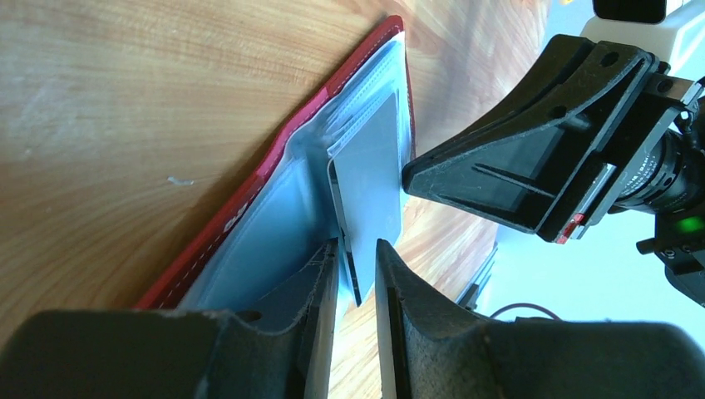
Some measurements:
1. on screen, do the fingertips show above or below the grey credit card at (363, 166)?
below
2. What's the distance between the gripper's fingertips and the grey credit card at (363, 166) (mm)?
33 millimetres
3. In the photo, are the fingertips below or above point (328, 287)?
above
